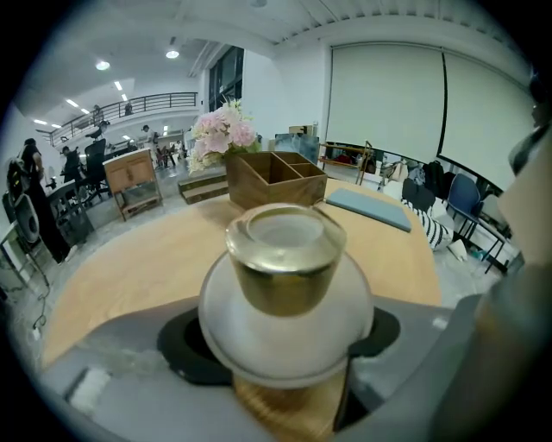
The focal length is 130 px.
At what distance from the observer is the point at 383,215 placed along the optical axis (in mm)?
252

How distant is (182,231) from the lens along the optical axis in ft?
0.64

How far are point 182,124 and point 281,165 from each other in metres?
7.63

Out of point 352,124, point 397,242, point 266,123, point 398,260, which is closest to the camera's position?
point 398,260

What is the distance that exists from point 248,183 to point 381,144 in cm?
212.3

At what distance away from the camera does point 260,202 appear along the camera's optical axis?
0.676ft

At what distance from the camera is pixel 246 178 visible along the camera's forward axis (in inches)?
8.30

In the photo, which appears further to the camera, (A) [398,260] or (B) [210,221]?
(B) [210,221]

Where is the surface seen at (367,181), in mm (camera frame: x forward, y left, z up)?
(1557, -1225, 591)

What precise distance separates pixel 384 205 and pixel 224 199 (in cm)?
42.5

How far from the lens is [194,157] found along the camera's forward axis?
0.22m

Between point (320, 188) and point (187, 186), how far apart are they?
6.100 ft

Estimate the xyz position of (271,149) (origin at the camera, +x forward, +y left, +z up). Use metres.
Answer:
(2.350, 0.156, 1.463)

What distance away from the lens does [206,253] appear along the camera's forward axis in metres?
0.16

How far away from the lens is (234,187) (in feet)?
0.85

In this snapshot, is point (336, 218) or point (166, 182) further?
point (166, 182)

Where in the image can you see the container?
(285,285)

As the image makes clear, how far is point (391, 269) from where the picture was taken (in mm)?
138
